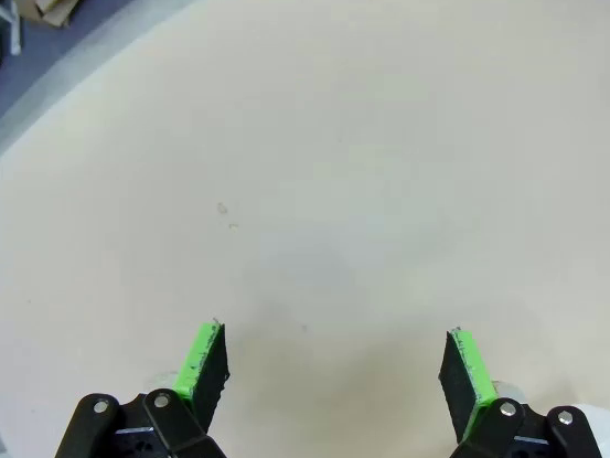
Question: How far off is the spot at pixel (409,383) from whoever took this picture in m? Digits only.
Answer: 0.223

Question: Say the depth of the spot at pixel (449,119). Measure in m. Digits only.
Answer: 0.238

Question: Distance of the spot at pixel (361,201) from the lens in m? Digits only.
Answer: 0.241

